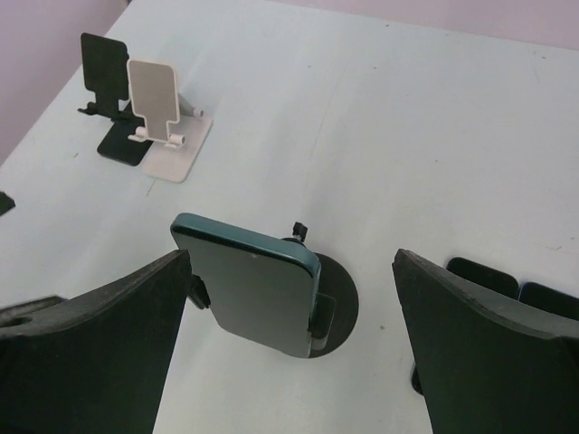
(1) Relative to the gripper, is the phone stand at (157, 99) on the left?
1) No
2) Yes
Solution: 2
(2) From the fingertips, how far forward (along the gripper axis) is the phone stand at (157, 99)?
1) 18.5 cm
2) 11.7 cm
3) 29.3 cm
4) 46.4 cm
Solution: 3
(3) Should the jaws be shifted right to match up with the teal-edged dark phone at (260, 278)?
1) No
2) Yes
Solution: 1
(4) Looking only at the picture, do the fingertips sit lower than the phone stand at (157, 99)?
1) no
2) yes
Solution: 2
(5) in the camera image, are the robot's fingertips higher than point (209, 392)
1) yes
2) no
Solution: 1
